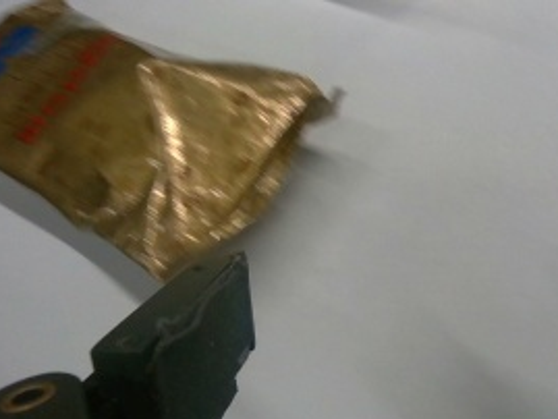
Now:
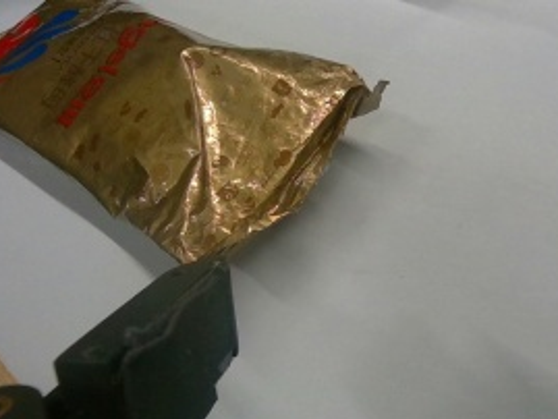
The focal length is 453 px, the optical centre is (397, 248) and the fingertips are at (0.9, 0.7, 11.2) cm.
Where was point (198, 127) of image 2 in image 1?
[160, 139]
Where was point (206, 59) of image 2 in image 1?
[167, 74]
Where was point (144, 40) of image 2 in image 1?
[104, 57]
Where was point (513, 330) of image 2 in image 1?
[479, 324]
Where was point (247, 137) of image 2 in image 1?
[210, 148]
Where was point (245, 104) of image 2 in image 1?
[207, 116]
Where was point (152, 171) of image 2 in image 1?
[116, 183]
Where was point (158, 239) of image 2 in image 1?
[125, 248]
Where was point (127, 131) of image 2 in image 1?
[90, 145]
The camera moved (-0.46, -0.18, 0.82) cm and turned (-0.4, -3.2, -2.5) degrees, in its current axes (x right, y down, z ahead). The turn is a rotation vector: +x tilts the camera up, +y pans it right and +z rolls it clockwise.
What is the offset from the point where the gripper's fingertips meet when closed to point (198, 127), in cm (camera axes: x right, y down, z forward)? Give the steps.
Match in image 1: (160, 139)
Lens distortion: small
Without the rotation = (160, 139) rotated by (0.4, 3.2, 2.5) degrees = (196, 129)
Parallax in x = 196 - 198 = -2 px, too small to triangulate
Depth by eye ~ 13.8 cm
Right of the camera = (x - centre x) * depth / focal length = (198 - 397) * 13.8 / 453 = -6.1 cm
Down from the camera = (y - centre y) * depth / focal length = (127 - 248) * 13.8 / 453 = -3.7 cm
Offset = (right, down, depth) - fingertips = (-6.1, -3.7, 13.8) - (0.9, 0.7, 11.2) = (-7.0, -4.4, 2.6) cm
Between the fingers? no
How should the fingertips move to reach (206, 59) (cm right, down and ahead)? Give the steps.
Match in image 1: (167, 74)
Lens distortion: small
Without the rotation = (167, 74) rotated by (0.4, 3.2, 2.5) degrees = (205, 66)
Parallax in y = 66 - 59 = 7 px, too small to triangulate
Depth by eye ~ 14.5 cm
Right of the camera = (x - centre x) * depth / focal length = (206 - 397) * 14.5 / 453 = -6.1 cm
Down from the camera = (y - centre y) * depth / focal length = (59 - 248) * 14.5 / 453 = -6.0 cm
Offset = (right, down, depth) - fingertips = (-6.1, -6.0, 14.5) - (0.9, 0.7, 11.2) = (-7.0, -6.7, 3.3) cm
Between the fingers? no
